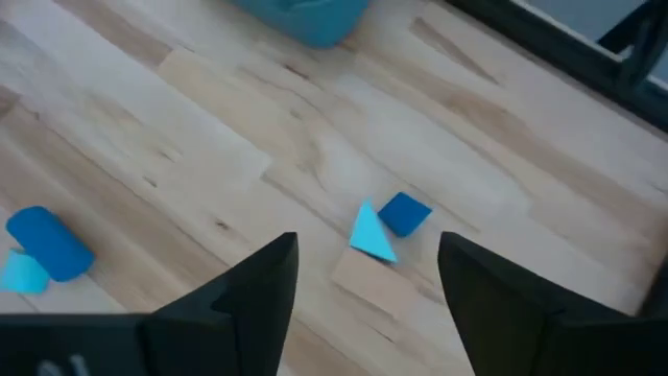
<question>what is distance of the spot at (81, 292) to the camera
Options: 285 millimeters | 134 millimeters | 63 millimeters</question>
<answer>285 millimeters</answer>
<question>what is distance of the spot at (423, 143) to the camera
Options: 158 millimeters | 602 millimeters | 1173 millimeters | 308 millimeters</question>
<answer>308 millimeters</answer>
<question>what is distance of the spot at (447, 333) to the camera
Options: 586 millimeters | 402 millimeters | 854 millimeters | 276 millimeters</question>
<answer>276 millimeters</answer>
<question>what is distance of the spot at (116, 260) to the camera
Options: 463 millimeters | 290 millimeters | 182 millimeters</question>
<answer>290 millimeters</answer>
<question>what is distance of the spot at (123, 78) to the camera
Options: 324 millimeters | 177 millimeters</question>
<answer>324 millimeters</answer>
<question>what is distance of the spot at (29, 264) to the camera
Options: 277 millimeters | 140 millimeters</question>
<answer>277 millimeters</answer>
